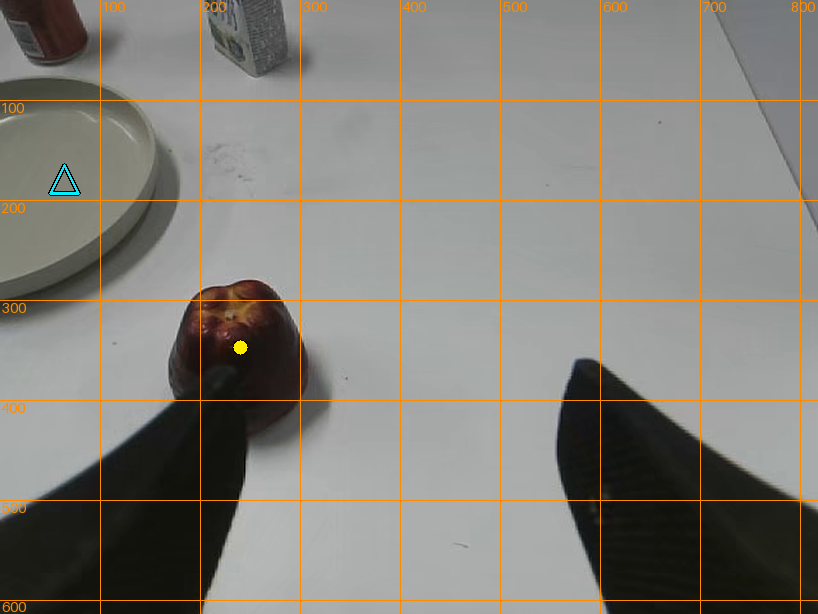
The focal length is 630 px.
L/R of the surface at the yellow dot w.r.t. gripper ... left
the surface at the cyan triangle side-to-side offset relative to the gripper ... left 24.9 cm
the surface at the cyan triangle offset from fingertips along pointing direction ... 37.1 cm
